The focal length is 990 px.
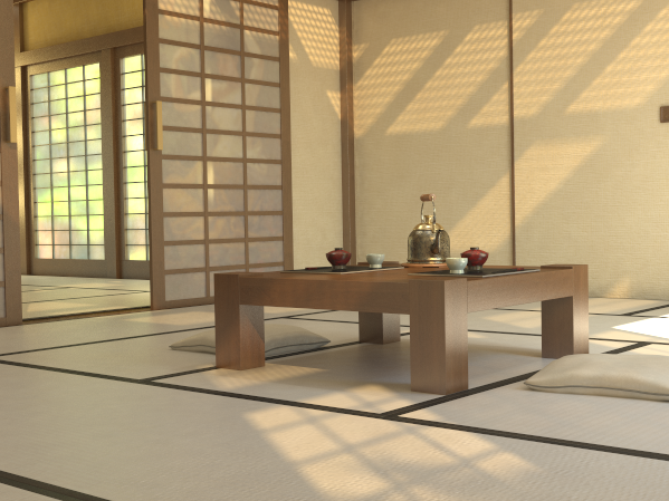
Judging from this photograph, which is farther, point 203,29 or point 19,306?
point 203,29

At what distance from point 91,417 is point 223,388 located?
0.55m

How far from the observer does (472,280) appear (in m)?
3.14

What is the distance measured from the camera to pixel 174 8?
6212 millimetres

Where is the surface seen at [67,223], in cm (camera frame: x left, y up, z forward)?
(275, 28, 1010)

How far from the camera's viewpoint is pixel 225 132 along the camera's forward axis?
6.56 meters

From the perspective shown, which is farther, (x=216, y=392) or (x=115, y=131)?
(x=115, y=131)

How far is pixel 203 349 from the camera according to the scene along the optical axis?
13.3 feet

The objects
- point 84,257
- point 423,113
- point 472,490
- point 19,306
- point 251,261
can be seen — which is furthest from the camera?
point 84,257

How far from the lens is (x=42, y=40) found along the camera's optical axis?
10.2m

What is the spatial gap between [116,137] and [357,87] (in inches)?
115

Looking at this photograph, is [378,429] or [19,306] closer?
[378,429]

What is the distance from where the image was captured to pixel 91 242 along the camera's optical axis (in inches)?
388

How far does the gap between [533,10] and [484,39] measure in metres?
0.42

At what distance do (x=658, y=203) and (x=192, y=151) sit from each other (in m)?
2.95

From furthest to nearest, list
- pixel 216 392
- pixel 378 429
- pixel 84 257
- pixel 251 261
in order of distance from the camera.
1. pixel 84 257
2. pixel 251 261
3. pixel 216 392
4. pixel 378 429

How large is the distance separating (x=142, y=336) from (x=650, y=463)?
2.97 m

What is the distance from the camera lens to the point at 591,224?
6518 mm

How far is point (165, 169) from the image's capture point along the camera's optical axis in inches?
243

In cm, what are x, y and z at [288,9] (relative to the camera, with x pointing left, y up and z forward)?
(34, 176, 720)

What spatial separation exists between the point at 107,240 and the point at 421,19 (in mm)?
3985

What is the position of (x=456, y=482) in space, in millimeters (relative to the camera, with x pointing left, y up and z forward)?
(-248, -475, 2040)

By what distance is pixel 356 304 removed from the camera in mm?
3227
